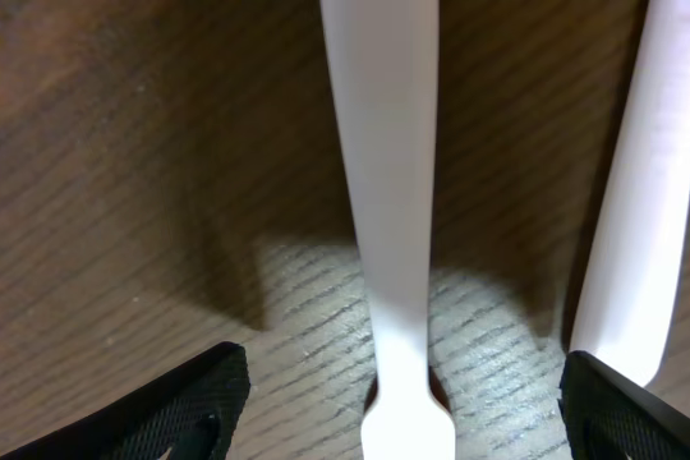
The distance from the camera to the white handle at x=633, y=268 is 0.10 meters.
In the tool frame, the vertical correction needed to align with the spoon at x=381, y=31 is 0.07 meters up.
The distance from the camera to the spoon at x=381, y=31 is 0.08 meters.
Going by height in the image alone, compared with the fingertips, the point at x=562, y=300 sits higher.
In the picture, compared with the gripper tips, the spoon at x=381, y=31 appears higher.
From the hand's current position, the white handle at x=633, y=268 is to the right.
